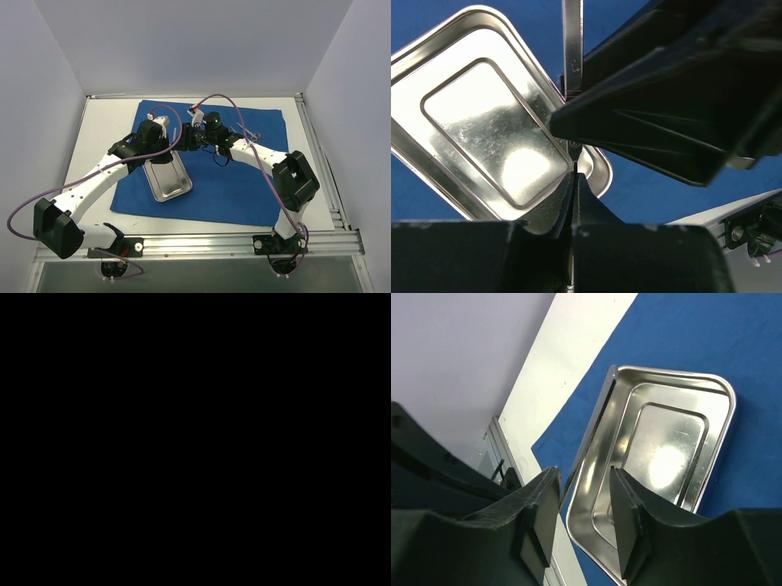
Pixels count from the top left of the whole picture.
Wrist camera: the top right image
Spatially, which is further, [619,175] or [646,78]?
[619,175]

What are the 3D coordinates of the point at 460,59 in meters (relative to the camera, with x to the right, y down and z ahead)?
(-0.133, -0.096, 0.253)

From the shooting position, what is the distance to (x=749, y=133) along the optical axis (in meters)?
0.089

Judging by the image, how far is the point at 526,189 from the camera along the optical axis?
305 mm

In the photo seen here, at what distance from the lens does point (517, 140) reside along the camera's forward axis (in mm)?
289

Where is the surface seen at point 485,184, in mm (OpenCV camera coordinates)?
(-119, 42, 287)

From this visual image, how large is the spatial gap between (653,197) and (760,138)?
283 mm

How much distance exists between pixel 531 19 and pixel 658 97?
0.760 ft

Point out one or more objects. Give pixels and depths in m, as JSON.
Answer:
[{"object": "flat steel instrument", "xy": [572, 37], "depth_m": 0.107}]

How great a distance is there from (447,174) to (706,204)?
0.402m

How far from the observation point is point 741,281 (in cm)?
49.9

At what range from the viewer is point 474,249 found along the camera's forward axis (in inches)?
1.21

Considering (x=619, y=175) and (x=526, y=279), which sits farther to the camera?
(x=619, y=175)

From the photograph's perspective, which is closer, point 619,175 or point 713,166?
point 713,166

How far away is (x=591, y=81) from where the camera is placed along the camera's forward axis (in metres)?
0.141

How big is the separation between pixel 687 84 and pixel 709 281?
0.076 meters

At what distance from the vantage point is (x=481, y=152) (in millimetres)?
278

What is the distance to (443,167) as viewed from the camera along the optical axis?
0.882ft
